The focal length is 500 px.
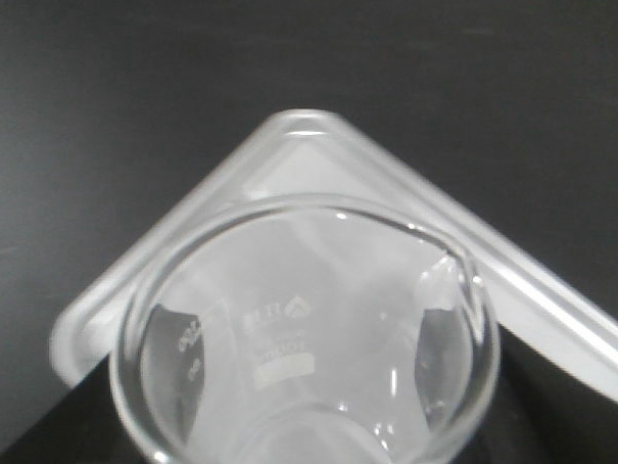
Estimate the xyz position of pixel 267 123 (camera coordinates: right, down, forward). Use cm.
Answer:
(-2.0, -5.2, 24.1)

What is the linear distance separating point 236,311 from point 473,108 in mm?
183

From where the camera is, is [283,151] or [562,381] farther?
[283,151]

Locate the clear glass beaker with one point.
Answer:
(293, 324)

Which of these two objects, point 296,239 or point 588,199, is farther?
point 588,199

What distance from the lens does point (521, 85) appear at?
25.5 cm

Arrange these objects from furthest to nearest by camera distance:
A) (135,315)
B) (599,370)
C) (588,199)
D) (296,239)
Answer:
1. (588,199)
2. (599,370)
3. (296,239)
4. (135,315)

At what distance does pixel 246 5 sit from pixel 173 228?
13.5 centimetres

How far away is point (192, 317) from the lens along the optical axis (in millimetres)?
105

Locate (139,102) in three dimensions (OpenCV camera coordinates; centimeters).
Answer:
(-8.2, -6.3, 24.6)

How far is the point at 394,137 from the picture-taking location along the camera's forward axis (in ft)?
0.790

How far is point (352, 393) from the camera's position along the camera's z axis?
120 millimetres

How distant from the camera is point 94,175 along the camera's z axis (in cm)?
22.9

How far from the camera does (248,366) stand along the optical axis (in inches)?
4.76

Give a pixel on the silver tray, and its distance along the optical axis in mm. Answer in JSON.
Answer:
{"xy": [293, 154], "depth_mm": 234}

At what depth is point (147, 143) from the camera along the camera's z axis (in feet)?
0.775

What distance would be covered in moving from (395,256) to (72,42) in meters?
0.230

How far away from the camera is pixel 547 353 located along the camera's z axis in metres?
0.194

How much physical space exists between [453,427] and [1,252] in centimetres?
20.2
